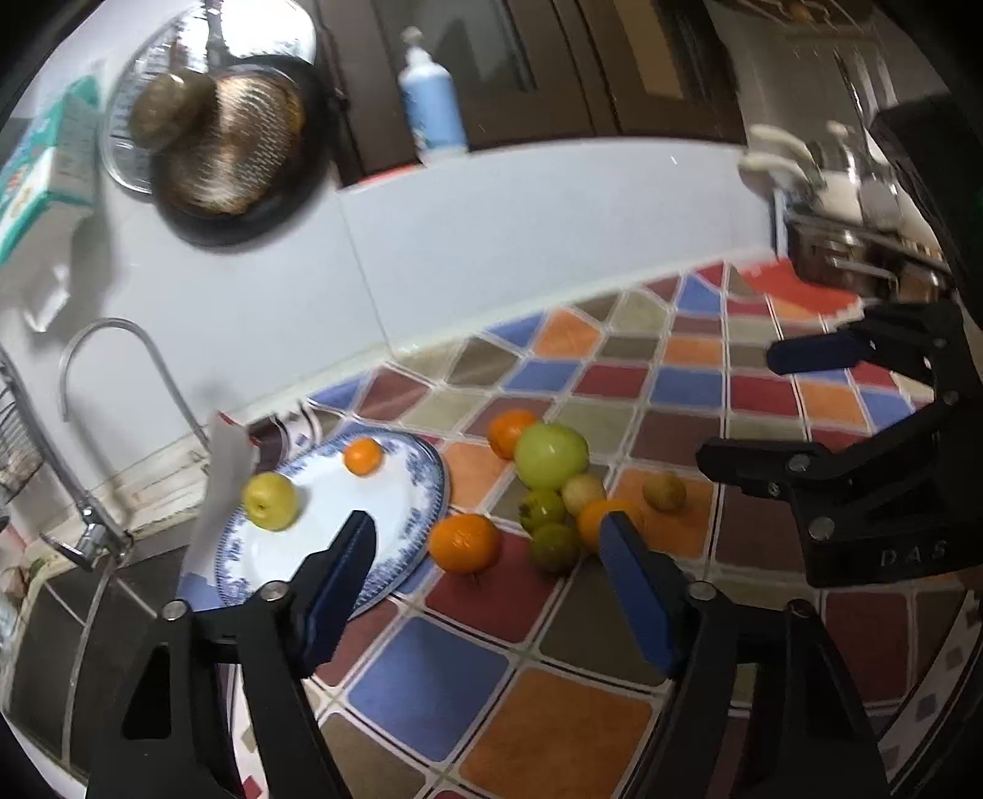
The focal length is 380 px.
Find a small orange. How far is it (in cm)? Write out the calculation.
Pixel: (466, 544)
Opposite edges: (428, 544), (501, 544)
Span in the image = 501 - 428 = 73 px
Actual span ≈ 4.1 cm
Depth = focal length * actual span / span in the image = 380 * 4.1 / 73 = 21.3 cm
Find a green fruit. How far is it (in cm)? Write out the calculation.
Pixel: (551, 453)
Opposite edges: (515, 456), (588, 456)
Span in the image = 588 - 515 = 73 px
Actual span ≈ 4.8 cm
Depth = focal length * actual span / span in the image = 380 * 4.8 / 73 = 25.0 cm
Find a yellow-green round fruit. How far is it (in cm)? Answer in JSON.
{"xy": [271, 503], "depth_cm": 26.3}
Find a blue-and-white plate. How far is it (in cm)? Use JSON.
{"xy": [404, 495], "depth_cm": 28.3}
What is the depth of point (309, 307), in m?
0.38
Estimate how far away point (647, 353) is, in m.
0.39
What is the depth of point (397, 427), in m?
0.38
